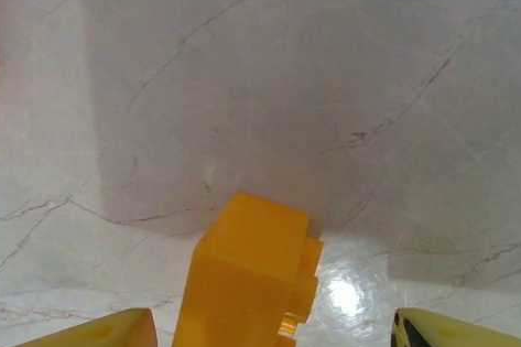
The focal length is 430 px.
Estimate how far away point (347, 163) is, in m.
0.099
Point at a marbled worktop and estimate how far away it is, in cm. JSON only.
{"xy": [414, 67], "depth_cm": 9.0}
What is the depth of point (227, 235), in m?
0.085
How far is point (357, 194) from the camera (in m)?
0.101
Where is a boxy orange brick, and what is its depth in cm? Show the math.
Position in the image: (238, 315)
Edge pixels: (186, 280), (304, 319)
Span in pixels = √((304 - 186)² + (319 - 280)²) = 124 px
True span ≈ 2.4 cm
Depth = focal length · true span / span in pixels = 430 · 2.4 / 124 = 8.3 cm
